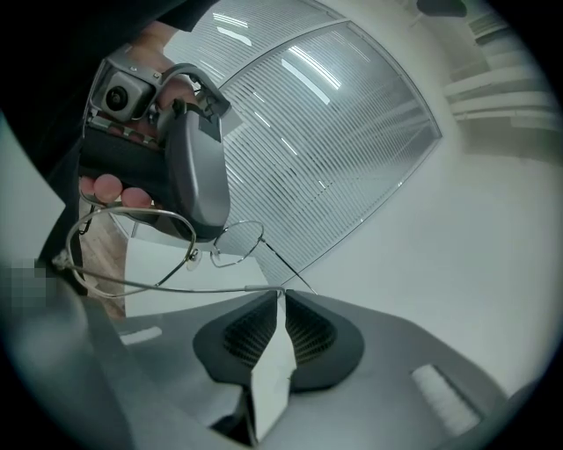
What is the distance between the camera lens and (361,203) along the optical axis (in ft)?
2.366

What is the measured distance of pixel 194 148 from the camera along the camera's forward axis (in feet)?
0.196

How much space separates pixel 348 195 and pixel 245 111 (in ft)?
2.247

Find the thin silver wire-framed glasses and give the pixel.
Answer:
[236, 245]

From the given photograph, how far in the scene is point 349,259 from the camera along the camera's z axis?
676mm

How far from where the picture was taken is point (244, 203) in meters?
0.636

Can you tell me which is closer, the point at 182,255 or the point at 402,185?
the point at 182,255

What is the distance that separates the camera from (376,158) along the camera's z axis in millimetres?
636

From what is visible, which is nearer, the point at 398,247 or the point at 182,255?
the point at 182,255

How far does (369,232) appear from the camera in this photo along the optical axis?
0.675 m

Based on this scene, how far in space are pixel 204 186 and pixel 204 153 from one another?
0.074ft

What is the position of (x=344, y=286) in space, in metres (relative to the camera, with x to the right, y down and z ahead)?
(0.334, 0.344, 0.633)

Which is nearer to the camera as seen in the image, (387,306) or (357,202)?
(387,306)

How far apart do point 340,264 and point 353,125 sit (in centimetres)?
75.9

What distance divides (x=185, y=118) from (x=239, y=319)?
0.119 meters

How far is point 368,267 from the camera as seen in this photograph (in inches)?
24.11

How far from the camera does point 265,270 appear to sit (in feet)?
2.551

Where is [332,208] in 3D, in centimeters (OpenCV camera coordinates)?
(27.7, -7.7, 70.6)
